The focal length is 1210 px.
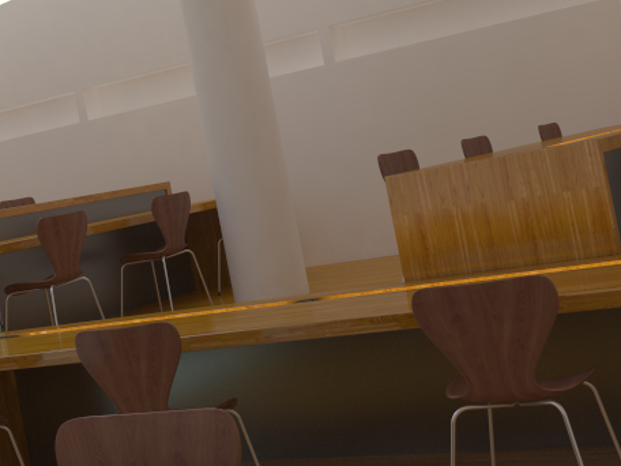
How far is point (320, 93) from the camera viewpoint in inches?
333

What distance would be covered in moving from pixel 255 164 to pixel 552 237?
2801 millimetres

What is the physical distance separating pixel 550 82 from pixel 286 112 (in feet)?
6.22

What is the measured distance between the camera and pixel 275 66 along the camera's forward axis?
29.0ft

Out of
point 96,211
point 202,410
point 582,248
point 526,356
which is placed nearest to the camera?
point 202,410

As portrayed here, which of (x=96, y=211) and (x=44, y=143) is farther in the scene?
(x=44, y=143)

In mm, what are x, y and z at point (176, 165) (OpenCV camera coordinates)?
(-1015, -509, 9077)

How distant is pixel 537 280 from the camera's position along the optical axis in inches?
121

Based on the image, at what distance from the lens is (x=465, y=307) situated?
3167 millimetres

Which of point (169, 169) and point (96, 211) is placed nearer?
point (96, 211)

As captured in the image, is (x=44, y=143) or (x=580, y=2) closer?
(x=580, y=2)

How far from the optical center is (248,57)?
21.8 feet

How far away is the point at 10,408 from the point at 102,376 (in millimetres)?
1601

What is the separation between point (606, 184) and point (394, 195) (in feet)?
2.43

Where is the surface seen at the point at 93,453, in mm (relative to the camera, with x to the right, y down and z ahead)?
(-386, 389, 2148)

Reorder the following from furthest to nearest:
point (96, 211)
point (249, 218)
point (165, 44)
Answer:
point (165, 44) > point (96, 211) > point (249, 218)

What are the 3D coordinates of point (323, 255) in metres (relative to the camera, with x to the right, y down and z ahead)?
(0.09, 0.16, 8.62)

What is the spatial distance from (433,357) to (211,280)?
430 centimetres

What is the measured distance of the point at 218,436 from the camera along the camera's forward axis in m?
2.02

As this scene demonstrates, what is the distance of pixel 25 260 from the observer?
22.9 ft

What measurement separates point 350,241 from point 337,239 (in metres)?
0.10

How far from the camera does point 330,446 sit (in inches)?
178

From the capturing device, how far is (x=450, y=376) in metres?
4.28
